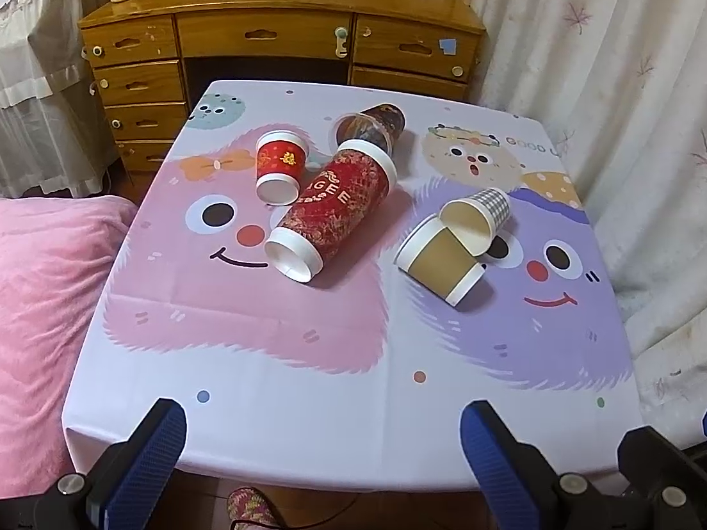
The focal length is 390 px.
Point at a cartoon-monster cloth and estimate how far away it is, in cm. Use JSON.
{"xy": [335, 347], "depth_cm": 40.7}
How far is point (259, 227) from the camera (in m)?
0.490
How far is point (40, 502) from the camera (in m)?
0.061
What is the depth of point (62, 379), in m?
0.524
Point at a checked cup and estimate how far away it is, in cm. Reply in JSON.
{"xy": [476, 215], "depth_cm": 43.4}
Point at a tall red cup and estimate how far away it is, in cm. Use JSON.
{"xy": [335, 205], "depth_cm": 41.7}
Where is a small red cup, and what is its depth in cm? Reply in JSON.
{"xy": [280, 167], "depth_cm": 47.0}
